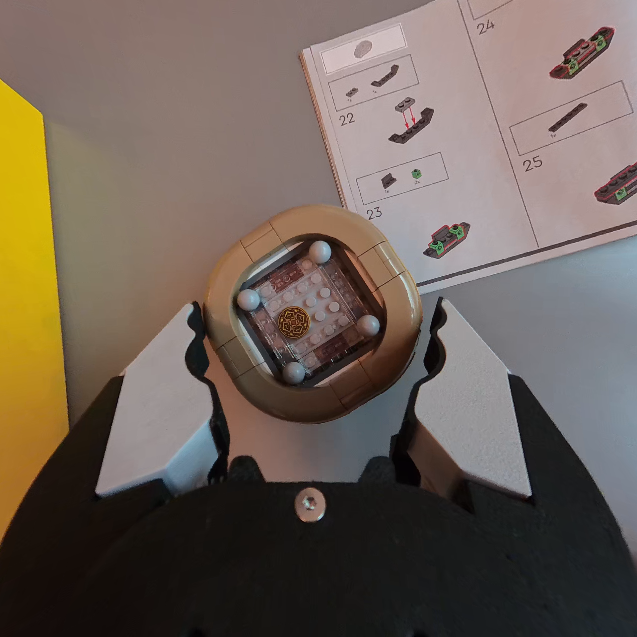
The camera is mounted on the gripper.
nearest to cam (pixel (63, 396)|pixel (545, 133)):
Pixel (545, 133).
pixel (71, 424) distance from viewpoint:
18.7 cm.
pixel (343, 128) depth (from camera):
17.3 cm.
